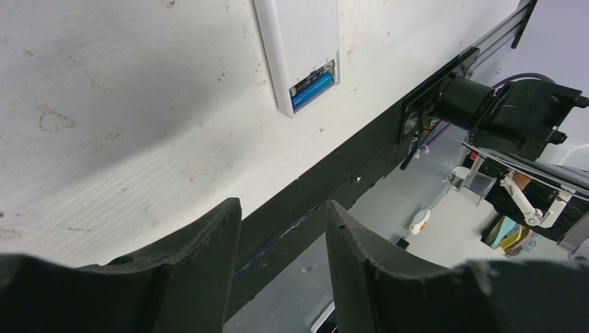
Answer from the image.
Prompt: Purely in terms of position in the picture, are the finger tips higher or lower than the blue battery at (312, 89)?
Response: Lower

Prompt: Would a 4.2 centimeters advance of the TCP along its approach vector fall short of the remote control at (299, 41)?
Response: Yes

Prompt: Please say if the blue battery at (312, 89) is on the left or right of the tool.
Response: Right

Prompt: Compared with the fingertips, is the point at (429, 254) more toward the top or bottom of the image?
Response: Bottom

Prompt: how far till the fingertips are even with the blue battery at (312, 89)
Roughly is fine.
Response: About 10 centimeters

